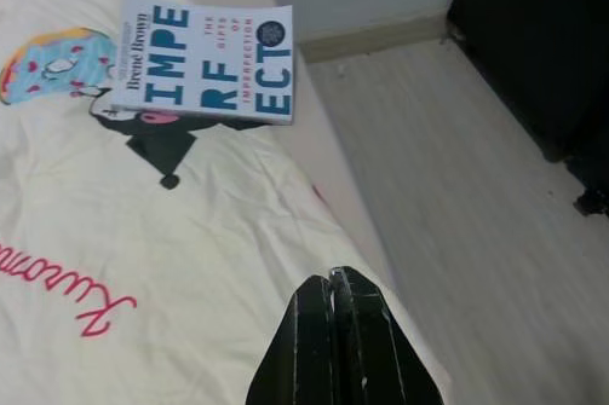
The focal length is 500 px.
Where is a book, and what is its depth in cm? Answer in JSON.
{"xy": [208, 58], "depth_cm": 56.1}
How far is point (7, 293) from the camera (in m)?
0.400
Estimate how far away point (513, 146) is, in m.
1.058
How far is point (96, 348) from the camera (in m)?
0.378
